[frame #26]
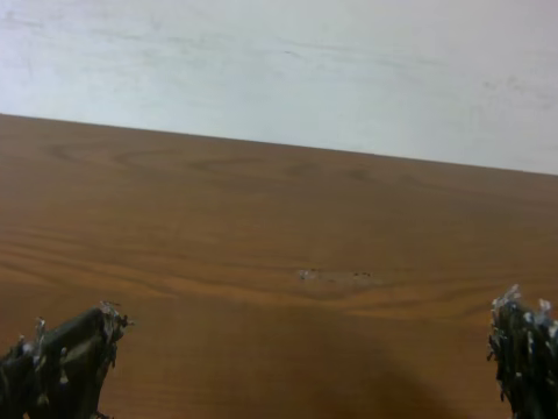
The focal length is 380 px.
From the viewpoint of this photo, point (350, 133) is 60 cm away.
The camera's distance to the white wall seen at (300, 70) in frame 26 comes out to 56 cm.
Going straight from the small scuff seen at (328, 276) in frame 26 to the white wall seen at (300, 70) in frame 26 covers 33 cm.
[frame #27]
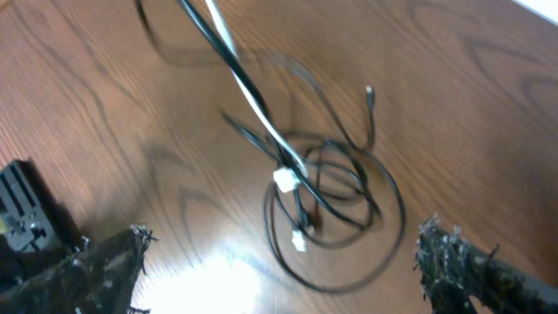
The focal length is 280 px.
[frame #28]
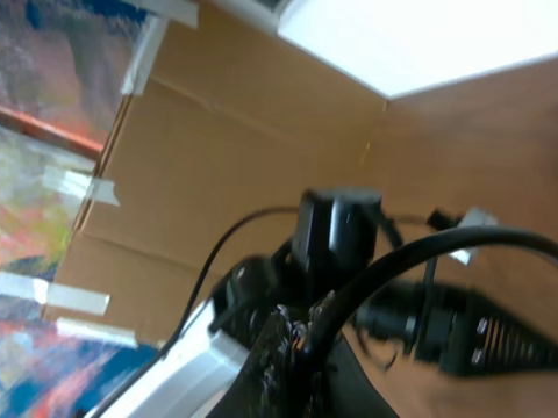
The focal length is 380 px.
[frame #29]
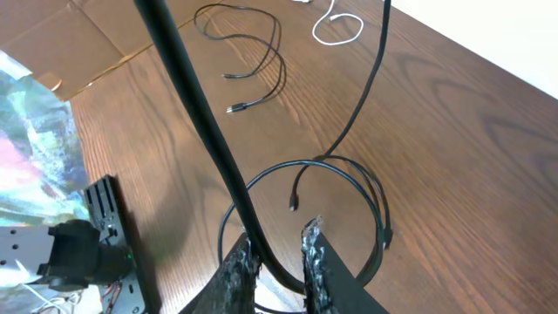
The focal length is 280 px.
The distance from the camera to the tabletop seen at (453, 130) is 48 cm.
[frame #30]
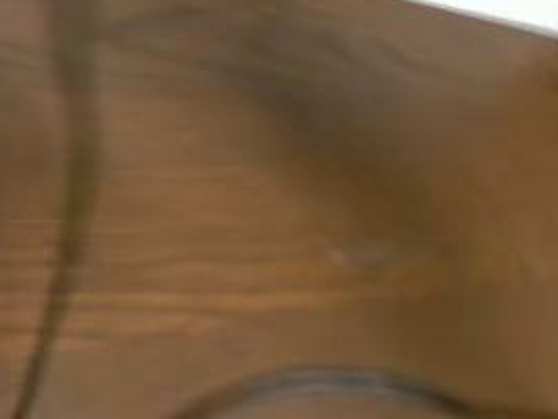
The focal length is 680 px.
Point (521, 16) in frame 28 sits 53 cm from the camera.
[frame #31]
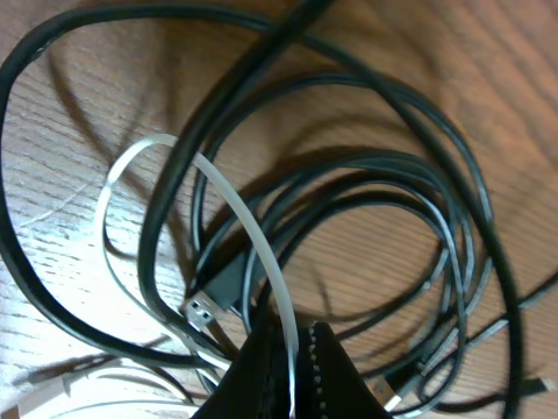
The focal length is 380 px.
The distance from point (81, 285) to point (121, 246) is 2 cm.
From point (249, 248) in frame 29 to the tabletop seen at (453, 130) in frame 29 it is 51 cm.
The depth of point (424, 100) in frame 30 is 75 cm.
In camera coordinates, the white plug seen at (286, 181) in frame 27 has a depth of 39 cm.
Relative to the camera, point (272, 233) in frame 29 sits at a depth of 47 cm.
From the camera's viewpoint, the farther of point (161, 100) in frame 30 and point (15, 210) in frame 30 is point (161, 100) in frame 30.
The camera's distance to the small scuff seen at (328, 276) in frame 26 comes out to 36 cm.
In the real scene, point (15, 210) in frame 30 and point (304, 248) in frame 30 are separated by 22 cm, point to point.
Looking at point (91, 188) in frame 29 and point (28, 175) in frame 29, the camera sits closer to point (91, 188) in frame 29.
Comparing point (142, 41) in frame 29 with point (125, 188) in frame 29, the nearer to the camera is point (125, 188) in frame 29.
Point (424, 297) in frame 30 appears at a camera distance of 63 cm.
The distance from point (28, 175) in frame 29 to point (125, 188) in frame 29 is 58 cm.
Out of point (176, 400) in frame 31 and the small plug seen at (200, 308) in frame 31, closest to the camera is the small plug seen at (200, 308) in frame 31.
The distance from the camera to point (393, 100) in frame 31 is 15 cm.
